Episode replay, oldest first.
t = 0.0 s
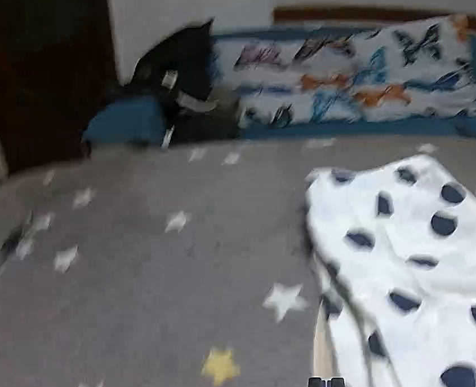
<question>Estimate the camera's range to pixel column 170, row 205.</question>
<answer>1.2 feet</answer>
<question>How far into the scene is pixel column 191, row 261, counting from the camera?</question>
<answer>1.0 feet</answer>
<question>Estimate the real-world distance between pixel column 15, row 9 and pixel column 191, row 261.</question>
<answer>7.3 feet</answer>
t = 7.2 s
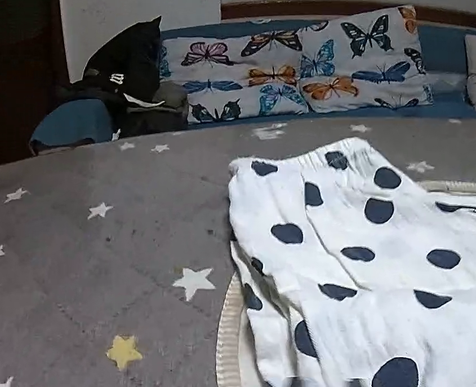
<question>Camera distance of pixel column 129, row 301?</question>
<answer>0.8 feet</answer>
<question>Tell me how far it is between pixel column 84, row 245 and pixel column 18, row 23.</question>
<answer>6.5 feet</answer>
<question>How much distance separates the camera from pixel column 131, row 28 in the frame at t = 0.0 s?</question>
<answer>6.0 feet</answer>
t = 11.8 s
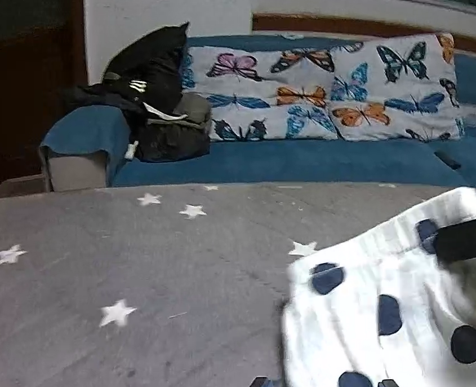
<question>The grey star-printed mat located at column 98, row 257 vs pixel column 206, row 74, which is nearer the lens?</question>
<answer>the grey star-printed mat located at column 98, row 257</answer>
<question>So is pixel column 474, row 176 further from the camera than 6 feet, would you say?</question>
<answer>no</answer>
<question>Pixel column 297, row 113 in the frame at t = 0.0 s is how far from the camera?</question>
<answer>5.1 feet</answer>
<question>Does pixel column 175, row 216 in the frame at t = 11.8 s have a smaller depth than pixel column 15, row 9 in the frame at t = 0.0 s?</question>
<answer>yes</answer>
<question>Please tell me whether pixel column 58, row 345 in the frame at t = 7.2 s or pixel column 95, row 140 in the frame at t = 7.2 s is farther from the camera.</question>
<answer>pixel column 95, row 140 in the frame at t = 7.2 s</answer>
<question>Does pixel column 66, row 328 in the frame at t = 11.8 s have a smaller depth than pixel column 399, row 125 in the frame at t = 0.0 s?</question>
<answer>yes</answer>
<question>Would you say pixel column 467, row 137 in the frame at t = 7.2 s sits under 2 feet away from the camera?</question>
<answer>yes</answer>
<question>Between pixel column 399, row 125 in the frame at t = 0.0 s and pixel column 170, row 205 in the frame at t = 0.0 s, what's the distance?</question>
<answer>4.4 feet</answer>
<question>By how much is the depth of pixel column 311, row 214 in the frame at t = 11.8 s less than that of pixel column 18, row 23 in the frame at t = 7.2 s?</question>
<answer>4.6 feet</answer>
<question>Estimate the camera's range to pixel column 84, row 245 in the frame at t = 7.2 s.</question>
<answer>1.0 feet</answer>
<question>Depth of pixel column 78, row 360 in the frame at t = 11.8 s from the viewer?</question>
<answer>0.7 feet</answer>
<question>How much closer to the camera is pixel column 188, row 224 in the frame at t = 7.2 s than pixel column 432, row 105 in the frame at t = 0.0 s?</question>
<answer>4.2 feet</answer>
